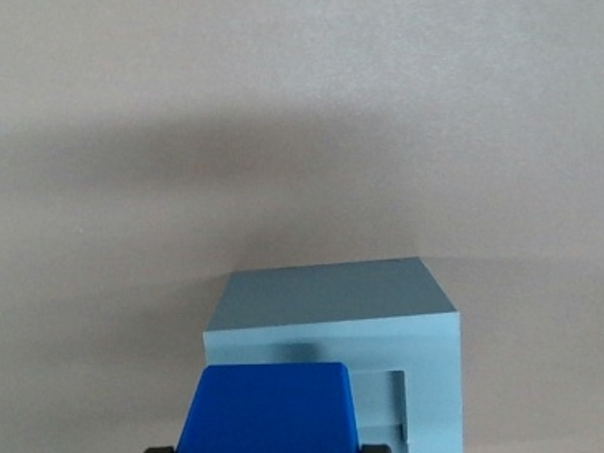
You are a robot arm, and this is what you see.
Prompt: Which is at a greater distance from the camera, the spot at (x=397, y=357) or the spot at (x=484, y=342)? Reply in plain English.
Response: Out of the spot at (x=397, y=357) and the spot at (x=484, y=342), the one further from the camera is the spot at (x=484, y=342).

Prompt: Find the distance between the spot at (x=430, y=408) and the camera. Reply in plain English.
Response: The spot at (x=430, y=408) appears at a camera distance of 8.8 inches.

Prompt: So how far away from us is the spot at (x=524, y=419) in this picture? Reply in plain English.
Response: The distance between the lens and the spot at (x=524, y=419) is 12.2 inches.

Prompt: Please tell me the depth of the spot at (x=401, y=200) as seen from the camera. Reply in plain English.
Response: The spot at (x=401, y=200) has a depth from the camera of 11.5 inches.

